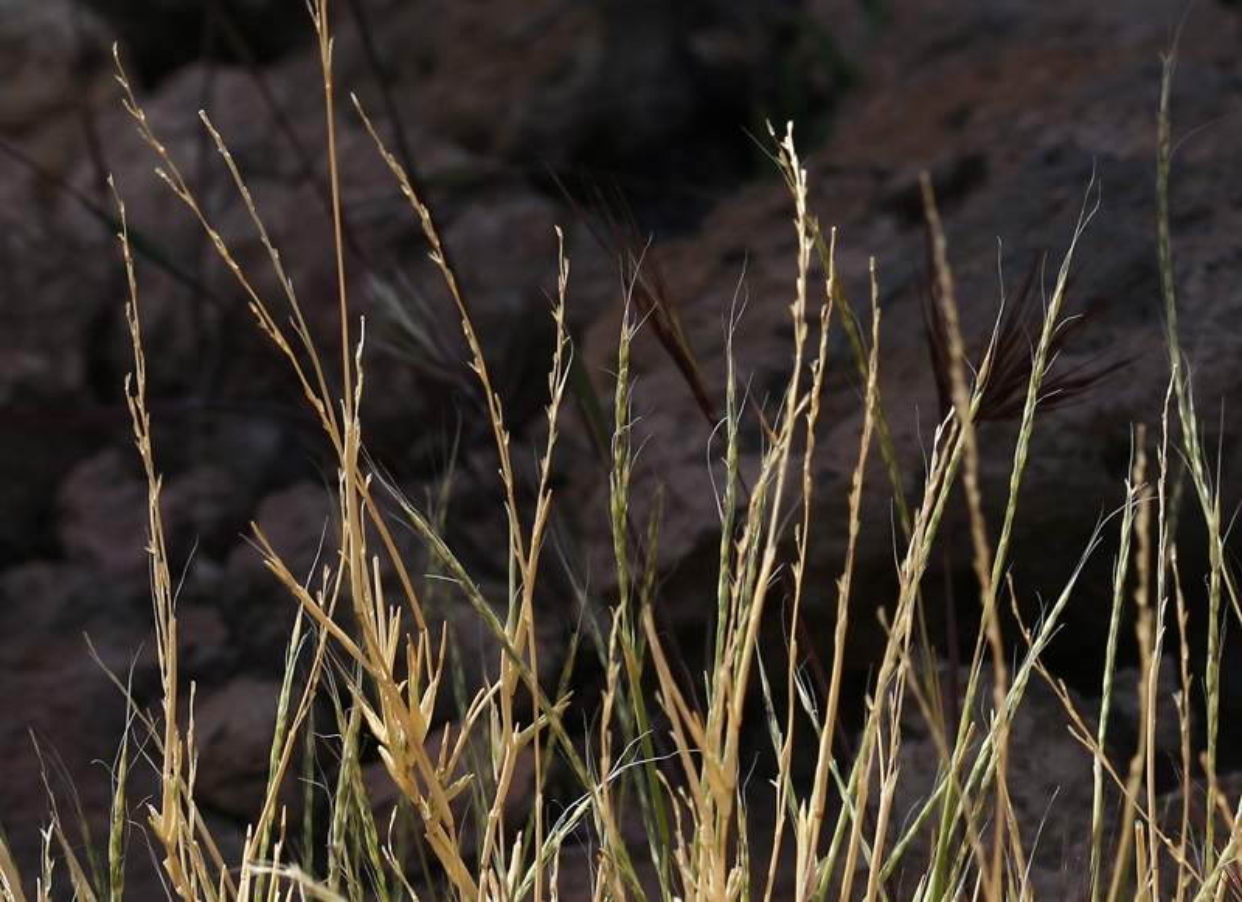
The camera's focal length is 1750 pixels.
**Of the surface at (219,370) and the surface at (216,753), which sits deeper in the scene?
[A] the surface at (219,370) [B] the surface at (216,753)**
A

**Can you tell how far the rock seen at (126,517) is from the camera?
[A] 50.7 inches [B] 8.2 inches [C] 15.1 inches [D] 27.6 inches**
D

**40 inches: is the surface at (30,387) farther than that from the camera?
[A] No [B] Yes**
A

